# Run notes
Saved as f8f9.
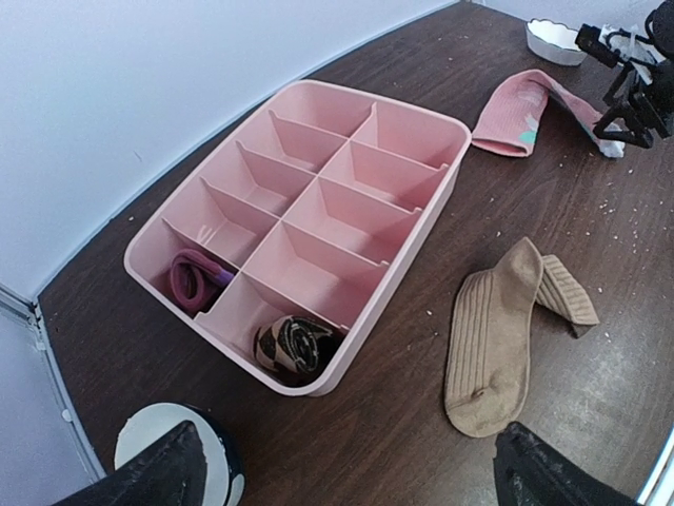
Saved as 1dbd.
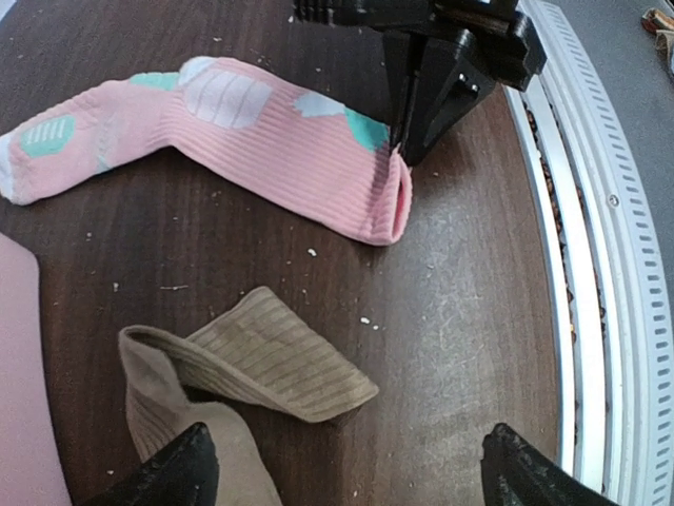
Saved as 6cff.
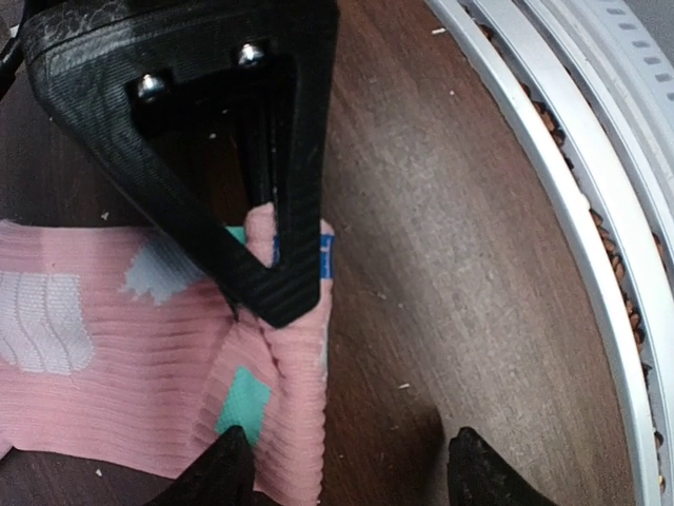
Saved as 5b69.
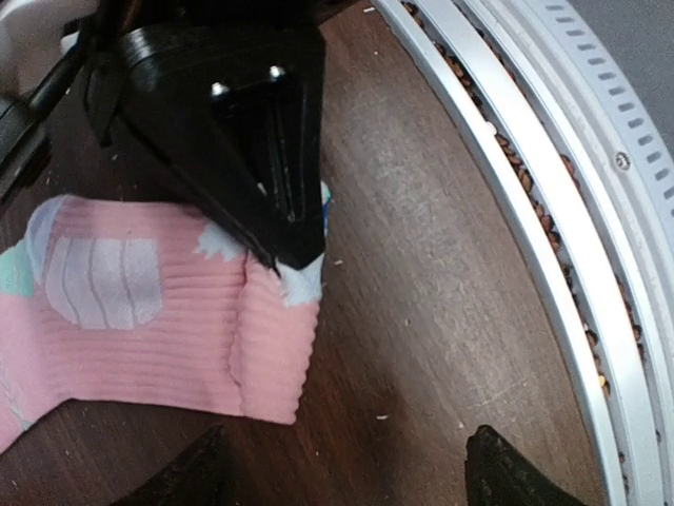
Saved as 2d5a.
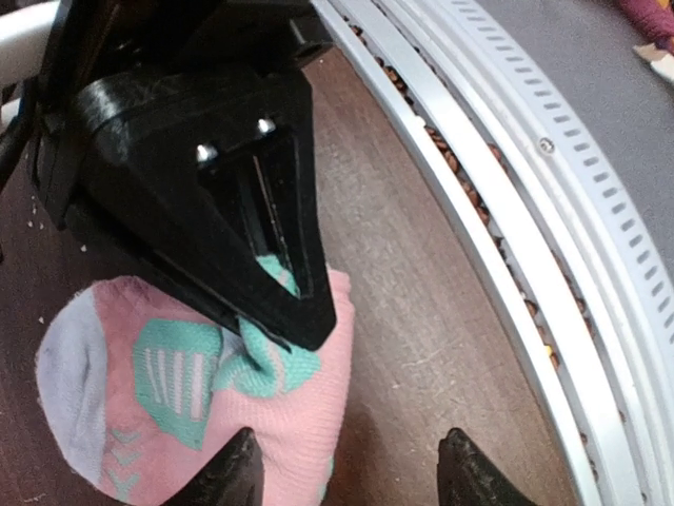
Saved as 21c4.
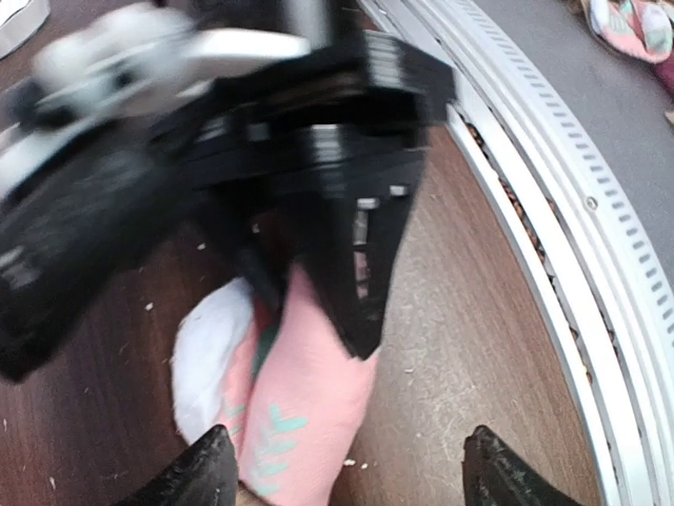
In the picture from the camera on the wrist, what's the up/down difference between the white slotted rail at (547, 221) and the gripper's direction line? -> up by 0.029 meters
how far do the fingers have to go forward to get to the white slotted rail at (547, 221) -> 0.131 meters
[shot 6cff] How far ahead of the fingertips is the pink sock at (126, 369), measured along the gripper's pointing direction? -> 0.014 meters
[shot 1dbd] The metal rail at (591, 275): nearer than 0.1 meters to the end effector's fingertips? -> no
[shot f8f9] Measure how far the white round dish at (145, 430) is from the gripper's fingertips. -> 0.244 meters
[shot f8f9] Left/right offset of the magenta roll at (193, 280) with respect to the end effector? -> left by 0.130 meters
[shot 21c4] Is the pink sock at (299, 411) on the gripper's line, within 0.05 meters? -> yes
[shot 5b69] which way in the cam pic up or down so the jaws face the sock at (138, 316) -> up
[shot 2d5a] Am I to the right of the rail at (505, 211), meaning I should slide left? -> no
